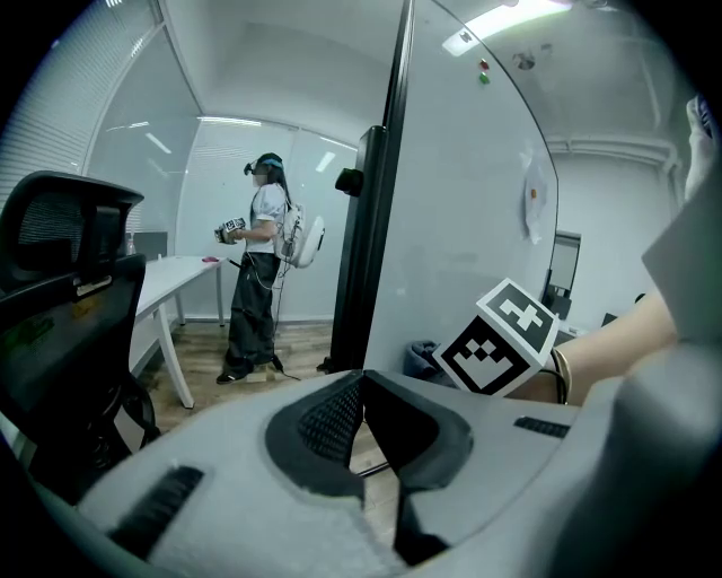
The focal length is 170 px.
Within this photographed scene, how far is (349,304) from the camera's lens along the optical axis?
0.537 feet

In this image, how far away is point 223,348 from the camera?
1288mm

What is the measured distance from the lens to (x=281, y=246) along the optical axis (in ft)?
3.443

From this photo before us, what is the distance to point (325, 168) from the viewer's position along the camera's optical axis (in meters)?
1.765

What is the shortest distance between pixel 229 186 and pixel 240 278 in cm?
120.7

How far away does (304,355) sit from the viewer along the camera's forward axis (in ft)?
5.057

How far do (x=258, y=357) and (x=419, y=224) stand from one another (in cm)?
140.8

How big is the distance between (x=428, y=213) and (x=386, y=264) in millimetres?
87

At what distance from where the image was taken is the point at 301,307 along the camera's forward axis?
207.8 cm

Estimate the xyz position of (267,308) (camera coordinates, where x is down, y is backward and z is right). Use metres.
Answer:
(0.131, -1.163, -0.698)

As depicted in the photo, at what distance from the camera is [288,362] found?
4.500 feet

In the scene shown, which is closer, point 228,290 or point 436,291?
point 436,291

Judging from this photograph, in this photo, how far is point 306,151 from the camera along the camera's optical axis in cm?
160.1

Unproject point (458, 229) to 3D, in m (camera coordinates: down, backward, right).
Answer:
(-0.091, -0.225, 0.143)

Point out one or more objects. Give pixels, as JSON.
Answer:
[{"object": "ceiling light", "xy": [513, 12]}]

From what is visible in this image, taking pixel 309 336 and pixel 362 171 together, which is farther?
pixel 309 336

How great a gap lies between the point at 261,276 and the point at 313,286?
1039 millimetres

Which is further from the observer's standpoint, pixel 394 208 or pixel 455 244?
pixel 455 244
